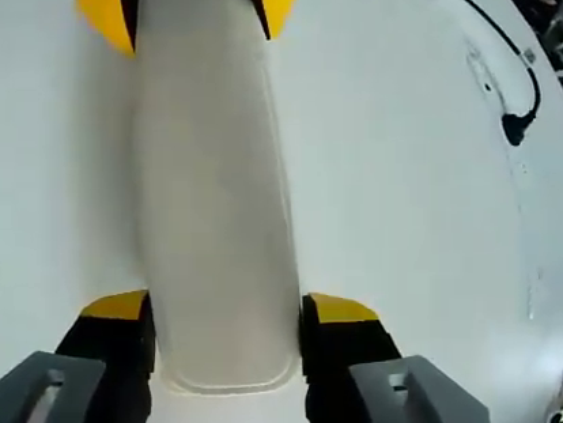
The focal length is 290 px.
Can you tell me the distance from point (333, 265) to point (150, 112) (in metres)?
0.117

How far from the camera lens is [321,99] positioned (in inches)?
6.57

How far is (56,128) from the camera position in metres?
0.118

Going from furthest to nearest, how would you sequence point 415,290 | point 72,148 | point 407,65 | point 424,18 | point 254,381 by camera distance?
point 424,18, point 407,65, point 415,290, point 72,148, point 254,381

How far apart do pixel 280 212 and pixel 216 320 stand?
0.147ft

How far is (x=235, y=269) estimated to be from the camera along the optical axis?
0.098 metres

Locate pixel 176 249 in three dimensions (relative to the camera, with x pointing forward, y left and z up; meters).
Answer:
(0.096, 0.037, -0.014)

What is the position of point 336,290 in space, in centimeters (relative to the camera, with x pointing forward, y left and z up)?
(15.0, -3.1, -4.3)

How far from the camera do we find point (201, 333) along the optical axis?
94 mm

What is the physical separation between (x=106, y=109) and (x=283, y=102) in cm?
10.2

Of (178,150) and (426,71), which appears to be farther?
(426,71)

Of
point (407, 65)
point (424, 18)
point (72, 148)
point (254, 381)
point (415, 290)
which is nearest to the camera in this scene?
point (254, 381)

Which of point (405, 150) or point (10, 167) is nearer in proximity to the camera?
point (10, 167)

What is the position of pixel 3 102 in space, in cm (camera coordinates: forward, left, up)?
(10.6, 17.2, 6.2)

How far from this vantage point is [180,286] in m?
0.095

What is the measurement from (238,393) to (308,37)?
21.0 centimetres

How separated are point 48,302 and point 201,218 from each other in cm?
10.0

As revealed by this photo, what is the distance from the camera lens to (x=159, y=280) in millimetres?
95

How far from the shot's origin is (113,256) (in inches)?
4.72

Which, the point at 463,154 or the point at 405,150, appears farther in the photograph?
the point at 463,154

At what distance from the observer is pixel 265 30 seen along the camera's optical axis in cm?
11.8

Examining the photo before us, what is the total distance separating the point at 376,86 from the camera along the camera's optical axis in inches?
7.21

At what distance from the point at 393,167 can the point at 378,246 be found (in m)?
0.051
